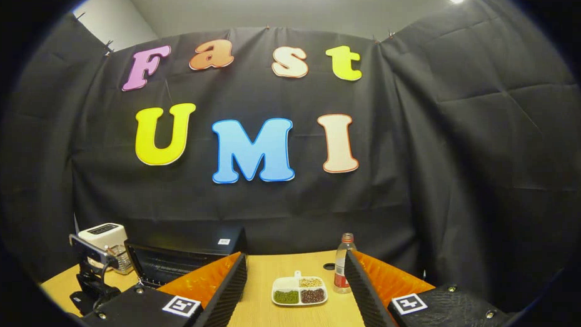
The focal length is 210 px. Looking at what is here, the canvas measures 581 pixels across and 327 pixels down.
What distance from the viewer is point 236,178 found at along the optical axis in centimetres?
77.6

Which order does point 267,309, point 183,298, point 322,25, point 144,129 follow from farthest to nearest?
point 322,25, point 144,129, point 267,309, point 183,298

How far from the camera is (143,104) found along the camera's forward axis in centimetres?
76.6

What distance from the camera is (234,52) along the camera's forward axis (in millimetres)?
859

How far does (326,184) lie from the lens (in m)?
0.807

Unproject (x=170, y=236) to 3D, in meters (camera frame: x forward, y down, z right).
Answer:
(0.479, 0.238, -0.356)

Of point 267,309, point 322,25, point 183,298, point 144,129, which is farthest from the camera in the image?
point 322,25

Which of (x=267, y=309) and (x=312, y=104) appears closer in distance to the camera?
(x=267, y=309)

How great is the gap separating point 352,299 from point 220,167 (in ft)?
2.297

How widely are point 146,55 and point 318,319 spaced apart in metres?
1.503

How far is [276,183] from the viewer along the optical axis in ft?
2.600

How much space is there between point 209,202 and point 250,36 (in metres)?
0.999

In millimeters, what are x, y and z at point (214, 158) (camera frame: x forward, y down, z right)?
(786, -25, -314)

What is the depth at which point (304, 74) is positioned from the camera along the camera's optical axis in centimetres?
88.5

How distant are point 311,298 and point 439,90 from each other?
3.330ft

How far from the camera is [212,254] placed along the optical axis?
399 mm

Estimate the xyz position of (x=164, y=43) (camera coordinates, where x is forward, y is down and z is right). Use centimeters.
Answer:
(79.3, -80.6, -73.5)

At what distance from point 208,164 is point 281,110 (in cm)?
39.8

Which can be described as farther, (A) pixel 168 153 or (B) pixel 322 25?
(B) pixel 322 25

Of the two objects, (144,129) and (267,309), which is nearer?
(267,309)

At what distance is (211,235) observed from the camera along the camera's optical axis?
0.523 meters

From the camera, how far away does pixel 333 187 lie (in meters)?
0.808

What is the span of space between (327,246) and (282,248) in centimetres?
18.7
